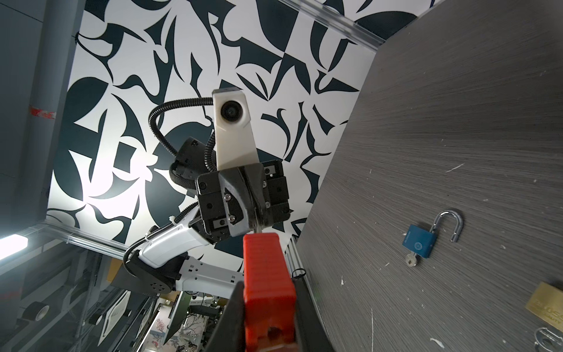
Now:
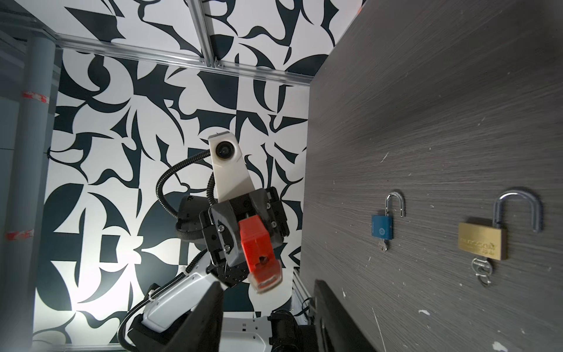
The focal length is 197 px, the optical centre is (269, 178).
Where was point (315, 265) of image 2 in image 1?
[317, 242]
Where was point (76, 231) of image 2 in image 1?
[96, 129]
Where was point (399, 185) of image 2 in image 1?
[463, 206]
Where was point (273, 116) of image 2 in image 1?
[322, 74]
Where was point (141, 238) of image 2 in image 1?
[155, 157]
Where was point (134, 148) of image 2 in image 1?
[165, 60]
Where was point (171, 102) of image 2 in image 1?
[215, 19]
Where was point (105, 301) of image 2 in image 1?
[114, 203]
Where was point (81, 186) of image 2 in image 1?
[105, 84]
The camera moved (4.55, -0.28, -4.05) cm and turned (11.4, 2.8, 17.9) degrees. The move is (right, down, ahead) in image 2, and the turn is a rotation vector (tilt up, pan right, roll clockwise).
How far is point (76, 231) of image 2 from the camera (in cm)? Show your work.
Match in image 1: (96, 129)
Lens distortion: small
With the camera's turn undone = (96, 129) rotated by (-11.4, -2.8, -17.9) degrees = (78, 226)
Parallax in y = 226 - 231 = -5 px, too small to triangulate
Depth by eye ≈ 70.6 cm
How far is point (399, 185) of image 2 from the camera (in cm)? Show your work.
Match in image 1: (463, 206)
Lens distortion: small
With the camera's turn undone = (463, 206) rotated by (-11.4, -2.8, -17.9) degrees = (453, 185)
Parallax in x = 453 - 399 = 54 px
Pixels from centre = 453 - 269 = 184 px
Depth = (focal length × move right - pixels from centre × move ahead) / parallax = (197 × 4.55 - 184 × (-4.05)) / 54 = (896.35 - (-745.2)) / 54 = 1641.55 / 54 = 30.4 cm
